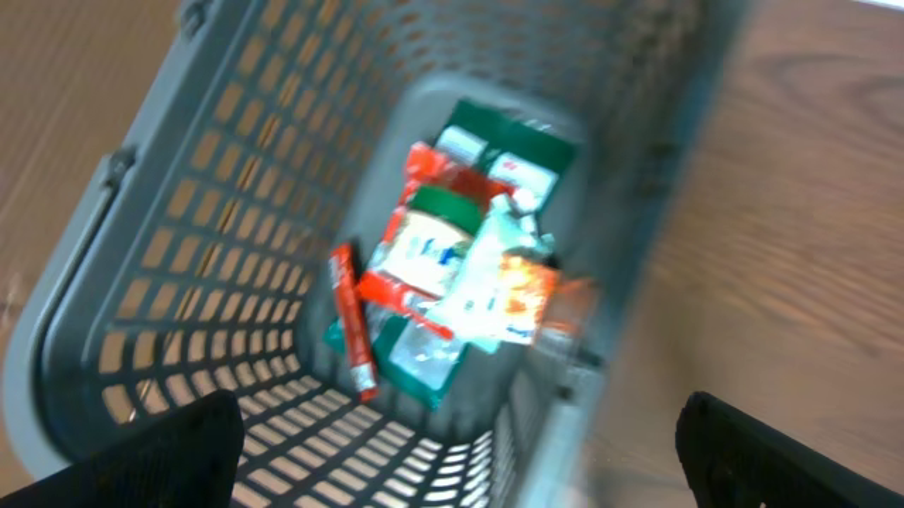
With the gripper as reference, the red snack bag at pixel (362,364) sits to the left.
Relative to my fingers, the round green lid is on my left.
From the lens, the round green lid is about 41.1 cm away.
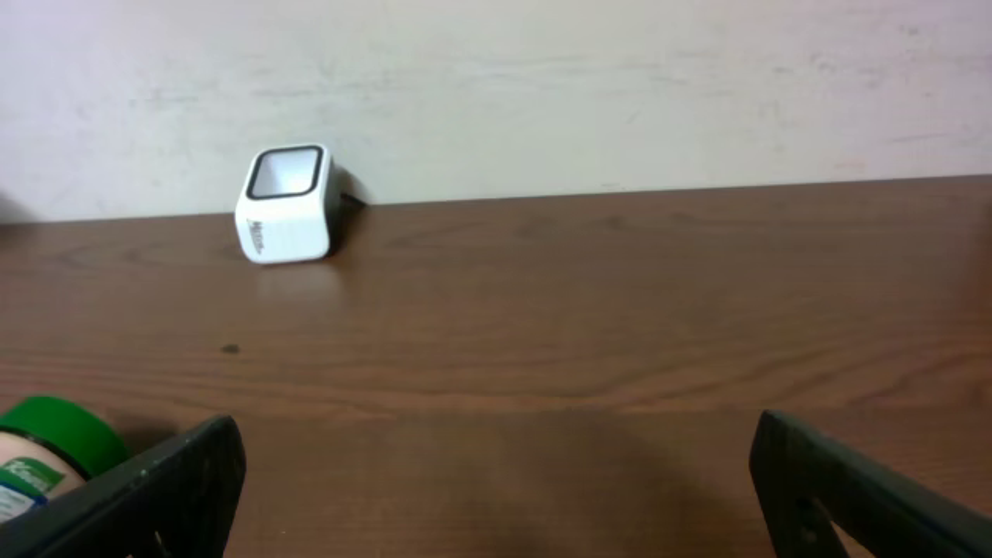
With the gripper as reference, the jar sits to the left.
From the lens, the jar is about 24.8 cm away.
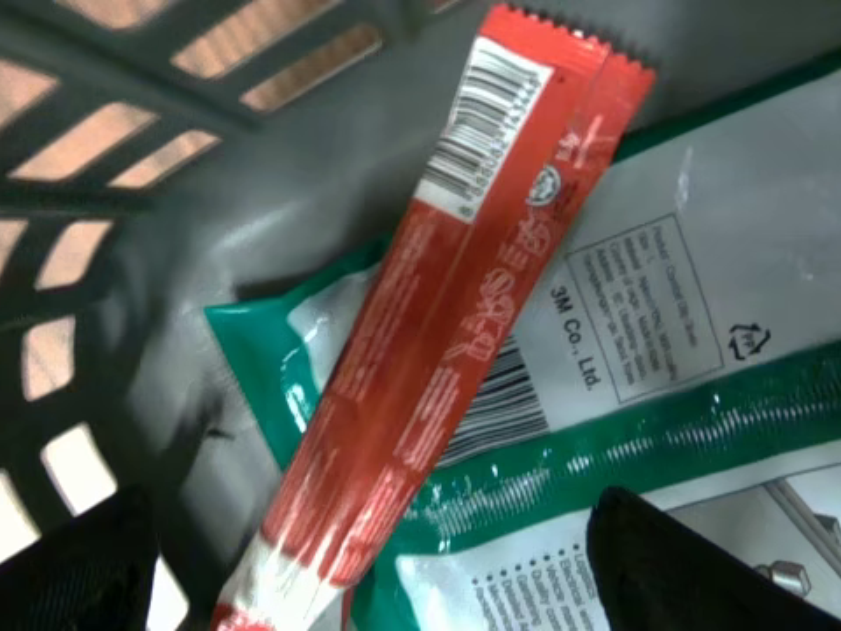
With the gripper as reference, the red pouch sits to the right.
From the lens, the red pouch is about 10.4 cm away.
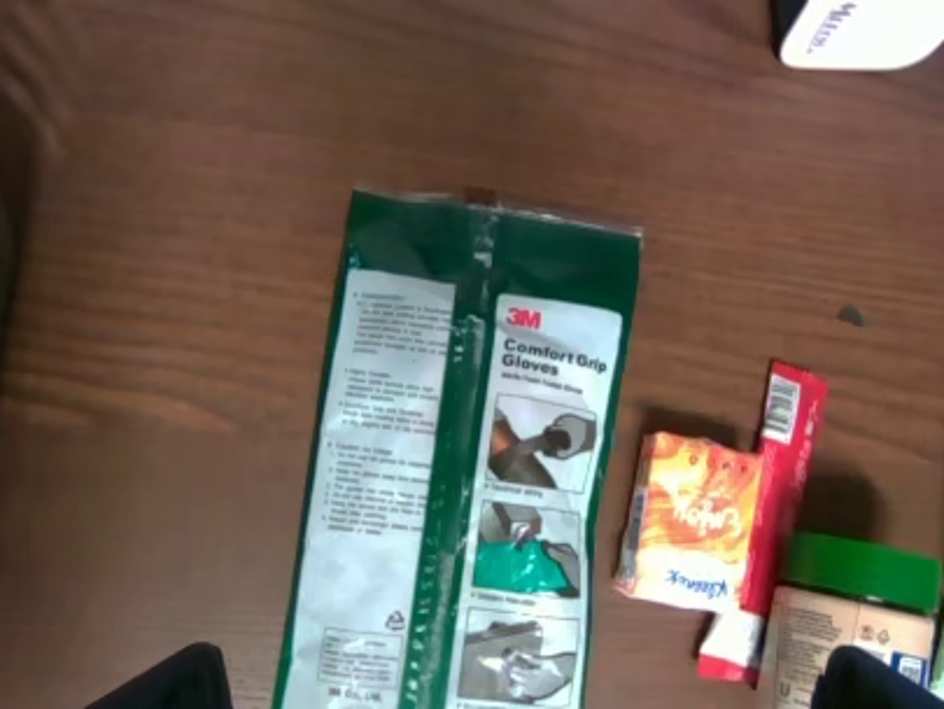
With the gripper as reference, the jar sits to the right.
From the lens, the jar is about 31.0 cm away.
